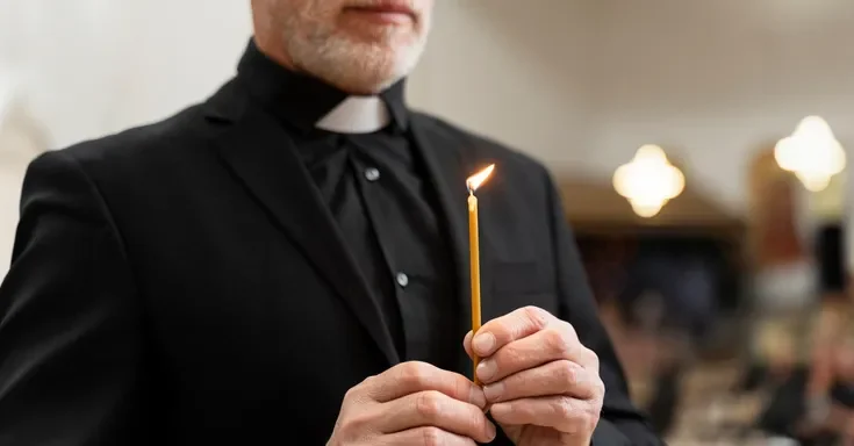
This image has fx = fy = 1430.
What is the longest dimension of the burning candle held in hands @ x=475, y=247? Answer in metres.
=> About 0.17 meters.
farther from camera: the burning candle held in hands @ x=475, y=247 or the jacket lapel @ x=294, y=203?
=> The jacket lapel.
